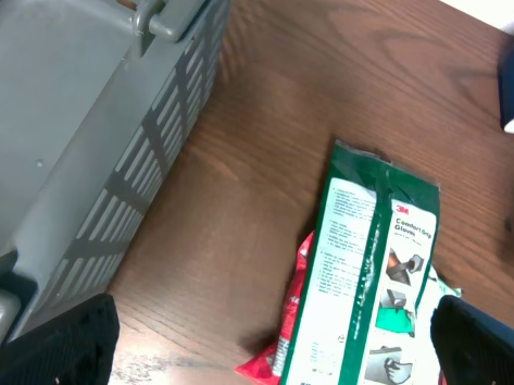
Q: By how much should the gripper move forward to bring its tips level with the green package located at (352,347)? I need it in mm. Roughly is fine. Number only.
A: 161
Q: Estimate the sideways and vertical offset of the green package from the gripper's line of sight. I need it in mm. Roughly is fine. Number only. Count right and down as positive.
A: 76, 206
